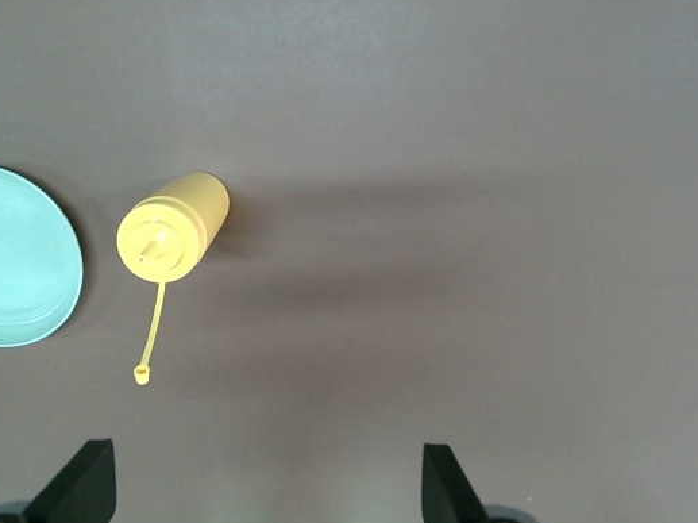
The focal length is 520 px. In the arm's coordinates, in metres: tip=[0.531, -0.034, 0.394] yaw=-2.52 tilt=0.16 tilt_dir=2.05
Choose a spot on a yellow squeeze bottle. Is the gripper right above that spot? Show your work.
Yellow squeeze bottle: pixel (168, 231)
Going straight down, the gripper lands at: (302, 217)
Error right in the picture: about -0.093 m
Error up in the picture: about 0.023 m, ignoring height (the point only appears below the landing spot because of the viewpoint)
Picture right, in the arm's axes = (cos(yaw), sin(yaw)) = (cos(-2.52), sin(-2.52)) = (-0.813, -0.582)
Picture up, in the arm's axes = (-sin(yaw), cos(yaw)) = (0.582, -0.813)
Move = error right * picture right + error up * picture up = -0.093 * (-0.813, -0.582) + 0.023 * (0.582, -0.813) = (0.089, 0.035) m
Target = tip + move = (0.531, -0.034) + (0.089, 0.035) = (0.620, 0.001) m
Length of the move = sqrt(0.089^2 + 0.035^2) = 0.096 m
Lined up (within 0.02 m)? 0.096 >= 0.02, so no
